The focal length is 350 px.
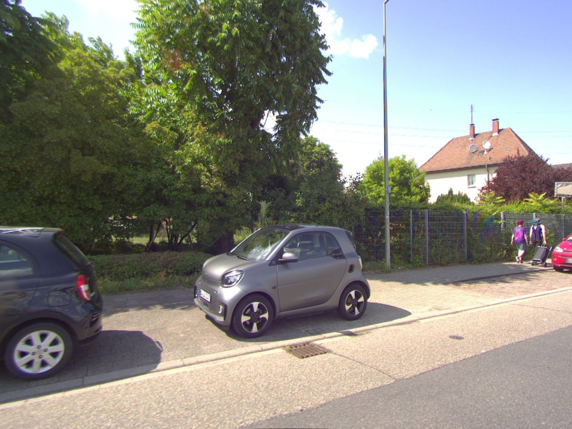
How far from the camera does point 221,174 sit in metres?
11.3

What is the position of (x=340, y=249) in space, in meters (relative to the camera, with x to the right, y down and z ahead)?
(0.91, 0.56, 5.81)

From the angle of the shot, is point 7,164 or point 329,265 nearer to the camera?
point 329,265

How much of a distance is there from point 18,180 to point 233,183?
5541mm

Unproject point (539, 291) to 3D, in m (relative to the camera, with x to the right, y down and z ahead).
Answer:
(6.05, 1.75, 8.22)

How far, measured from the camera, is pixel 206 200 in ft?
31.6

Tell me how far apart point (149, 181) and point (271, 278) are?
5.21 m

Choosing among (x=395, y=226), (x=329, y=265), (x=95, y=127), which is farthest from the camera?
(x=395, y=226)

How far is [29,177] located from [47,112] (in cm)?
174

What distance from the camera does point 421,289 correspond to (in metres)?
8.37

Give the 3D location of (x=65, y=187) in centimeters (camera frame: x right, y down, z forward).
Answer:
(-567, -68, 924)

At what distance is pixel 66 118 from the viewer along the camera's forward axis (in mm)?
8699

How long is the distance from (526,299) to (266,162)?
7.73 meters

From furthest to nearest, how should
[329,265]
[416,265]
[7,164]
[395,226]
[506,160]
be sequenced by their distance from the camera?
[506,160] > [395,226] > [416,265] > [7,164] > [329,265]

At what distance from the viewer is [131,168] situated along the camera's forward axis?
9578mm

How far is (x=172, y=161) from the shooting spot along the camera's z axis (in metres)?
9.11

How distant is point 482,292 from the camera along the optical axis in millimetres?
8007

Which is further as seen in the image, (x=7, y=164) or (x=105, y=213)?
(x=105, y=213)

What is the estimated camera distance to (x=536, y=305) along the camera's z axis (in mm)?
6711

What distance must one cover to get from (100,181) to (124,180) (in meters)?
1.07

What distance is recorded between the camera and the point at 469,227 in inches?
533

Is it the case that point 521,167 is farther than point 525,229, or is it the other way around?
point 521,167

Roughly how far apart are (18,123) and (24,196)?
162cm
